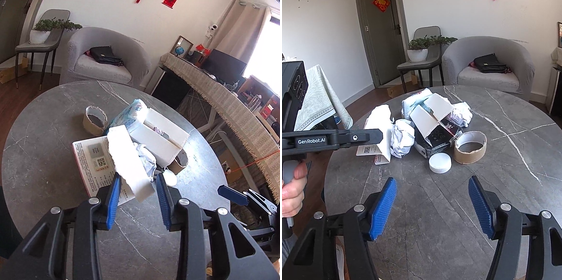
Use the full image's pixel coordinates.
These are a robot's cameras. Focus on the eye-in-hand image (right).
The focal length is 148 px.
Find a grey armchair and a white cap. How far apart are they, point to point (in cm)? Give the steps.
Grey armchair: at (487, 80), depth ≈ 94.5 cm
White cap: at (440, 162), depth ≈ 19.6 cm
Offset in the image plane ≈ 59.9 cm
Depth offset = 94.5 - 19.6 = 74.9 cm
Total distance = √(offset in the image plane² + depth offset²) = √(59.9² + 74.9²) = 95.9 cm
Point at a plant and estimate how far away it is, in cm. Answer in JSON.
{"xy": [420, 43], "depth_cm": 114.4}
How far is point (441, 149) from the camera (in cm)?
21.4
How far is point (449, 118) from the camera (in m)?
0.251
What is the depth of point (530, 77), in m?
0.775
